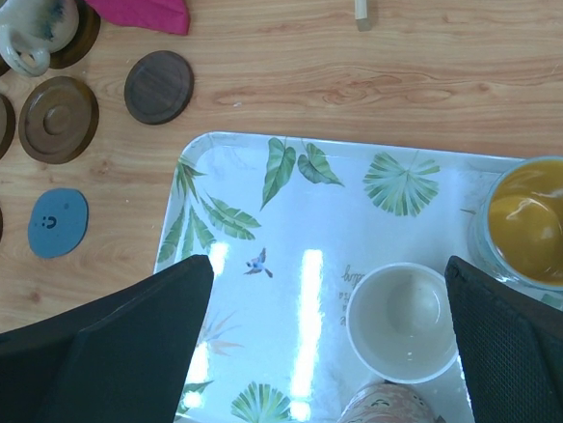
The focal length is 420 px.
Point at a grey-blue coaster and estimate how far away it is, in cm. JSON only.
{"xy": [59, 221], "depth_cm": 49.0}
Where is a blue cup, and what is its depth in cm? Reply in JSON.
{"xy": [549, 223], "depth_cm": 35.8}
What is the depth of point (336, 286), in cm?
39.7
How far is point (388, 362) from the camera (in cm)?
28.4
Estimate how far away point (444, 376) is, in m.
0.36
